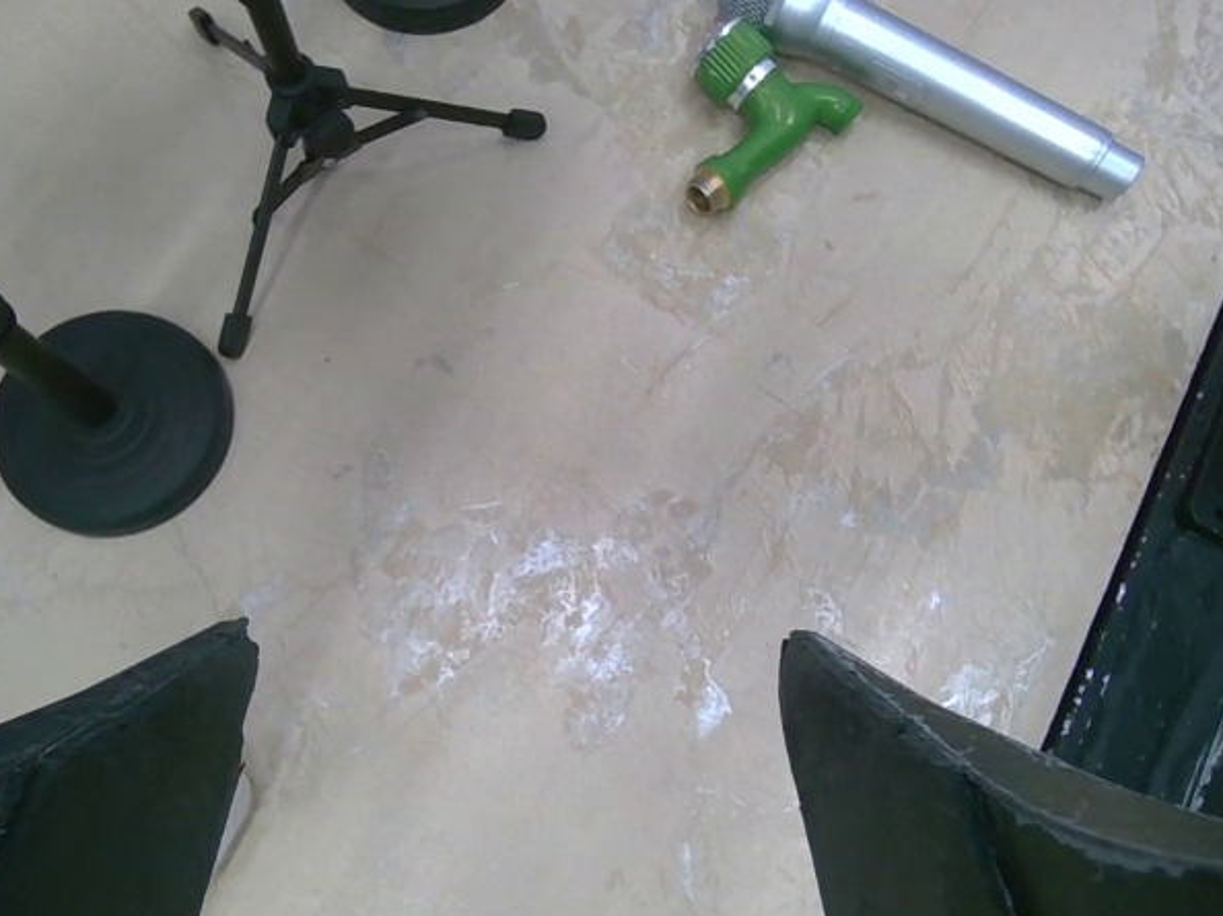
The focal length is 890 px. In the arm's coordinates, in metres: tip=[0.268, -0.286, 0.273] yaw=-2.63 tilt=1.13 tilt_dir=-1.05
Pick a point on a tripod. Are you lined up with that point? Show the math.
Tripod: at (311, 93)
Spot straight below the gripper: (547, 718)
Gap right in the picture ~ -0.108 m
Gap up in the picture ~ 0.267 m
Picture right, in the arm's axes = (cos(yaw), sin(yaw)) = (cos(-2.63), sin(-2.63)) = (-0.872, -0.490)
Picture up, in the arm's axes = (-sin(yaw), cos(yaw)) = (0.490, -0.872)
Move = gap right * picture right + gap up * picture up = -0.108 * (-0.872, -0.490) + 0.267 * (0.490, -0.872) = (0.225, -0.180) m
New position = tip + move = (0.268, -0.286) + (0.225, -0.180) = (0.493, -0.466) m
Distance to move = sqrt(0.225**2 + (-0.180)**2) = 0.288 m
Lined up (within 0.02 m)? 0.288 >= 0.02, so no
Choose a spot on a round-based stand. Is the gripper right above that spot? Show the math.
Round-based stand: at (106, 478)
Spot straight below the gripper: (547, 718)
Gap right in the picture ~ -0.203 m
Gap up in the picture ~ 0.104 m
Picture right, in the arm's axes = (cos(yaw), sin(yaw)) = (cos(-2.63), sin(-2.63)) = (-0.872, -0.490)
Picture up, in the arm's axes = (-sin(yaw), cos(yaw)) = (0.490, -0.872)
Move = gap right * picture right + gap up * picture up = -0.203 * (-0.872, -0.490) + 0.104 * (0.490, -0.872) = (0.228, 0.009) m
New position = tip + move = (0.268, -0.286) + (0.228, 0.009) = (0.496, -0.277) m
Distance to move = sqrt(0.228**2 + 0.009**2) = 0.228 m
Lined up (within 0.02 m)? 0.228 >= 0.02, so no
